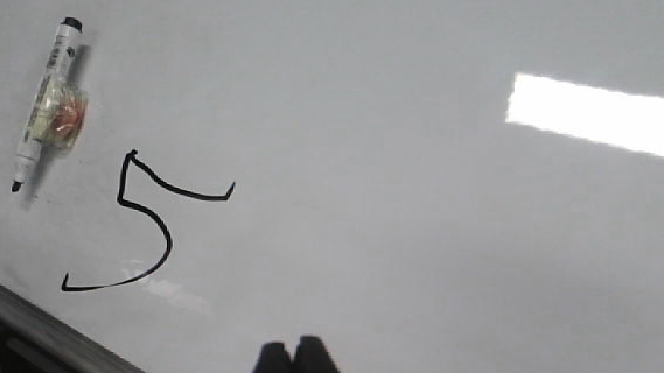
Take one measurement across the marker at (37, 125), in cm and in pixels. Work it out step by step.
Real span ~ 13.3 cm
Endpoints: (16, 190), (74, 19)
Span in pixels = sqrt((74 - 16)**2 + (190 - 19)**2) = 181 px
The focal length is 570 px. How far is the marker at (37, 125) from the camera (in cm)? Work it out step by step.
Distance = focal length * real span / span in pixels = 570 * 13.3 / 181 = 41.9 cm
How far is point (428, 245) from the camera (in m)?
0.31
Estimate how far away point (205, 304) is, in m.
0.35
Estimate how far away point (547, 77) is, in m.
0.31
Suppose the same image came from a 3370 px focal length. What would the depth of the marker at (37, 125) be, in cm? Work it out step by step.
Distance = focal length * real span / span in pixels = 3370 * 13.3 / 181 = 247.6 cm
